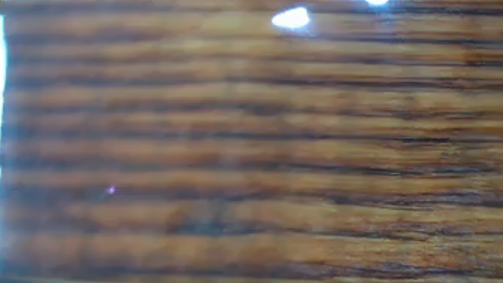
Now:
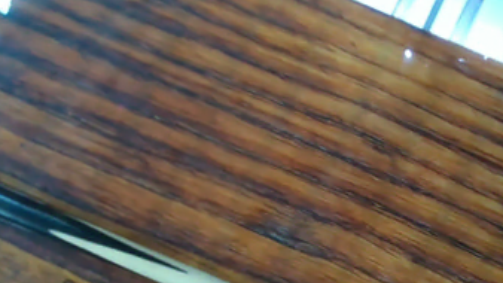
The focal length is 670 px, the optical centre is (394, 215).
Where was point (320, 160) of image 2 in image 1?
[212, 145]
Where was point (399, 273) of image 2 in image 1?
[328, 219]
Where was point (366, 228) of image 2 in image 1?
[281, 190]
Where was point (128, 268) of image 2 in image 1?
out of view
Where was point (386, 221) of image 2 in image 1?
[296, 176]
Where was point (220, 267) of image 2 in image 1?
[162, 278]
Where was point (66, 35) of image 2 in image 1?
out of view
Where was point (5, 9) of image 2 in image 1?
out of view
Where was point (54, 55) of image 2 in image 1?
out of view
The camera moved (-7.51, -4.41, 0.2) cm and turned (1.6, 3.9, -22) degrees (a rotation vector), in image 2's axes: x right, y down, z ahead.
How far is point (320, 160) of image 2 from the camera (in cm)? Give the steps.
Match in image 1: (212, 145)
Lens distortion: small
Without the rotation = (212, 145) rotated by (-1.6, -3.9, 22) degrees = (201, 90)
Shift in x = 201 - 320 = -119 px
Pixels from centre = 201 - 394 = -193 px
Depth = (focal length * move right - pixels from centre * move ahead) / shift = (670 * (-7.51) - (-193) * 0.2) / (-119) = (-5031.7 - (-38.6)) / (-119) = -4993.1 / (-119) = 42.0 cm
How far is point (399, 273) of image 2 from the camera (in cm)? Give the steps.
Match in image 1: (328, 219)
Lens distortion: small
Without the rotation = (328, 219) rotated by (-1.6, -3.9, 22) degrees = (282, 203)
Shift in x = 282 - 399 = -117 px
Pixels from centre = 282 - 394 = -112 px
Depth = (focal length * move right - pixels from centre * move ahead) / shift = (670 * (-7.51) - (-112) * 0.2) / (-117) = (-5031.7 - (-22.4)) / (-117) = -5009.3 / (-117) = 42.8 cm
